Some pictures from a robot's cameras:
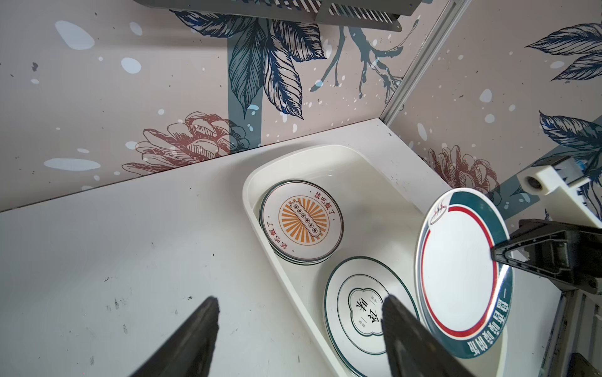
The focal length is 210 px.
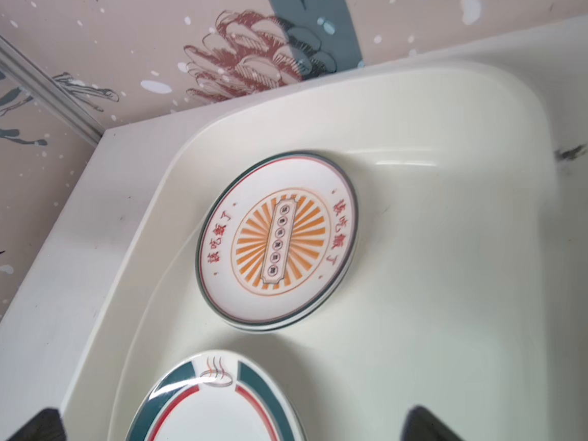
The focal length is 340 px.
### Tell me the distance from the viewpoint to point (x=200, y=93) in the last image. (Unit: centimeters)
approx. 58.2 cm

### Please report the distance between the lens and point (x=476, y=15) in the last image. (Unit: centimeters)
approx. 38.8 cm

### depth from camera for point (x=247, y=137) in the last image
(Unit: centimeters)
approx. 38.1 cm

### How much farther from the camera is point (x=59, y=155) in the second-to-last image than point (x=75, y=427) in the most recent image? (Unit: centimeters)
7.4 cm

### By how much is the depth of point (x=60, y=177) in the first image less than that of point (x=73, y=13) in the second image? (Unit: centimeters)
13.4 cm

